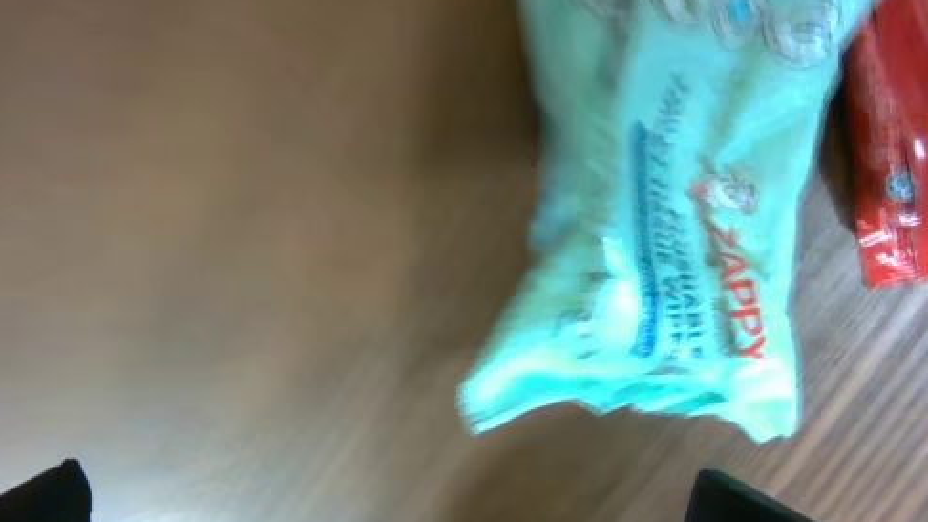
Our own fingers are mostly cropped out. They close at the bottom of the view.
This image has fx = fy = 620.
offset from gripper axis to the package at pixel <925, 138>	Right: 13.0 cm and up: 3.9 cm
end effector advance needed to reach the package at pixel <925, 138>	7.8 cm
